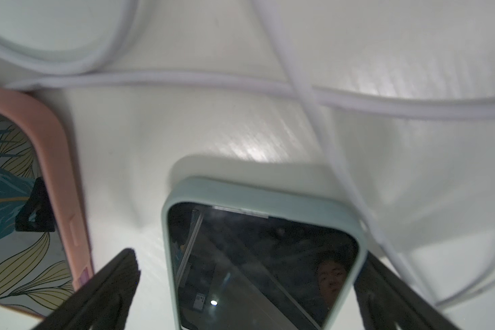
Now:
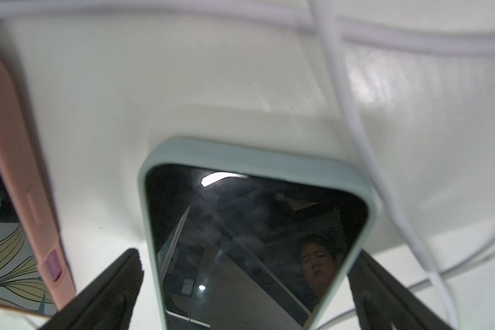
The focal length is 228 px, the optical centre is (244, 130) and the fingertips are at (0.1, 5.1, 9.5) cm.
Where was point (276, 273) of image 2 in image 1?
[290, 293]
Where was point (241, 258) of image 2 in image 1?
[249, 282]
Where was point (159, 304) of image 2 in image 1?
[176, 321]
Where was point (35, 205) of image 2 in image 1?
[75, 230]
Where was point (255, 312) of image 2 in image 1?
out of view
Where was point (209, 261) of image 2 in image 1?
[218, 283]
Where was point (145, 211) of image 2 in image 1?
[166, 239]
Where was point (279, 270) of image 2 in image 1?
[291, 292]
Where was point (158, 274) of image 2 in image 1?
[175, 294]
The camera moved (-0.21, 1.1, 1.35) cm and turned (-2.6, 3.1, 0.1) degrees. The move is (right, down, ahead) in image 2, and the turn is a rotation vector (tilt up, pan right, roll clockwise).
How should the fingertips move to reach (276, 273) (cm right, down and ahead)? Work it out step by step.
Same point in image 1: (290, 293)
Lens distortion: small
Without the rotation = (290, 293) rotated by (2.6, -3.1, -0.1) degrees = (276, 276)
Disparity in y = 276 - 273 = 3 px, too small to triangulate
Estimated depth ~ 8.5 cm
Right of the camera ~ 1.2 cm
Down from the camera ~ 5.0 cm
Offset = (right, down, depth) - fingertips = (1.2, 5.0, 8.5) - (0.1, 5.1, 9.5) = (1.1, -0.1, -1.0) cm
Would closing now pinch that exact spot? yes
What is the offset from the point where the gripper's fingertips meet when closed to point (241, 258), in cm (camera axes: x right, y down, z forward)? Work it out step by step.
Same point in image 1: (249, 282)
Lens distortion: small, but non-square pixels can throw off triangulation
Estimated depth ~ 8.3 cm
Right of the camera ~ -0.1 cm
Down from the camera ~ 4.4 cm
Offset = (right, down, depth) - fingertips = (-0.1, 4.4, 8.3) - (0.1, 5.1, 9.5) = (-0.2, -0.7, -1.2) cm
Would closing now pinch that exact spot? maybe
